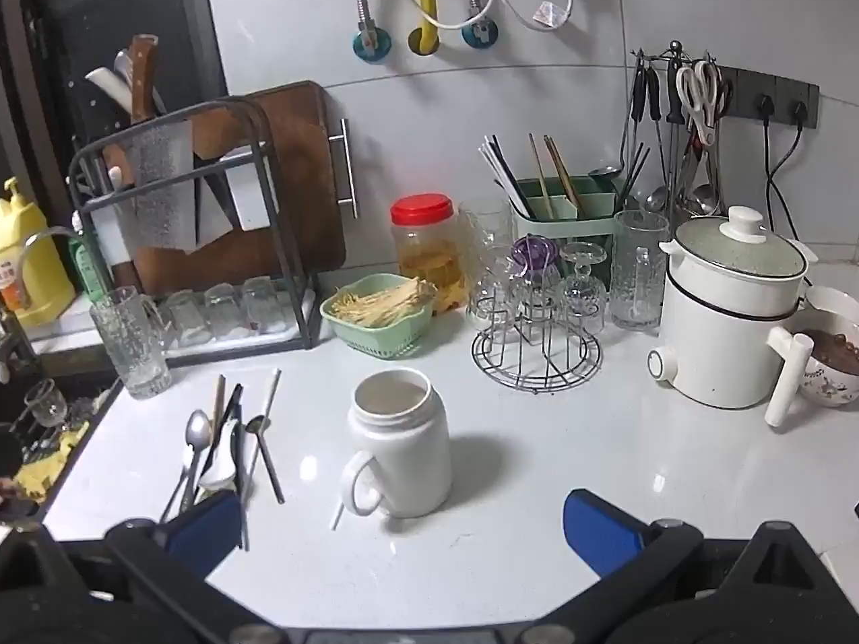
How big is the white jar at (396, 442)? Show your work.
Real span ≈ 13.8 cm
Edges: (396, 368), (396, 516)
Apparent span = 516 - 368 = 148 px
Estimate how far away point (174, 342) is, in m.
0.76
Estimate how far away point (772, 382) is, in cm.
48.0
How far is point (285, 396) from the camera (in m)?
0.65
